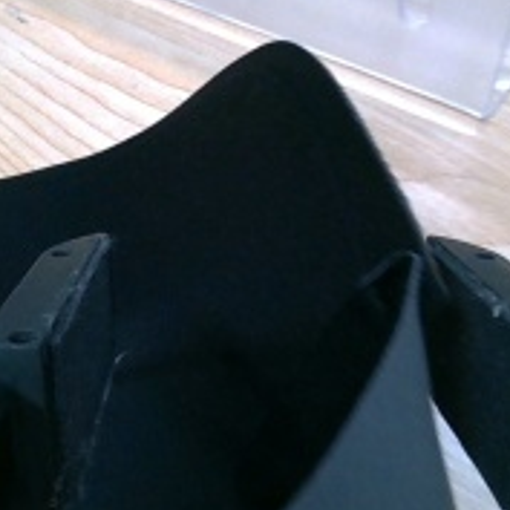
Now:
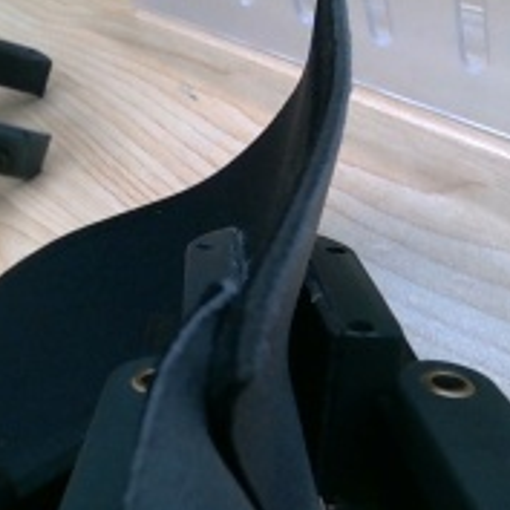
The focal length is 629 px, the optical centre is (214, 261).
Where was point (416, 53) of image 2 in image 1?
out of view
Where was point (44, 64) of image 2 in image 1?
out of view
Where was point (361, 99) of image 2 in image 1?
[200, 24]
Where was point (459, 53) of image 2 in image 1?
out of view
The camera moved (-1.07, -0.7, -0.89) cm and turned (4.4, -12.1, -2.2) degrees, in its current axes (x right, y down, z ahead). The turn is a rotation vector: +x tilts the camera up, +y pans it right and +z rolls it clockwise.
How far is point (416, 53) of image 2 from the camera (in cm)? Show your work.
Match in image 1: out of view, so can't triangulate
Depth ≈ 22.5 cm
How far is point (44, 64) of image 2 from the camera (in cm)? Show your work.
Match in image 1: out of view, so can't triangulate
Depth ≈ 32.1 cm
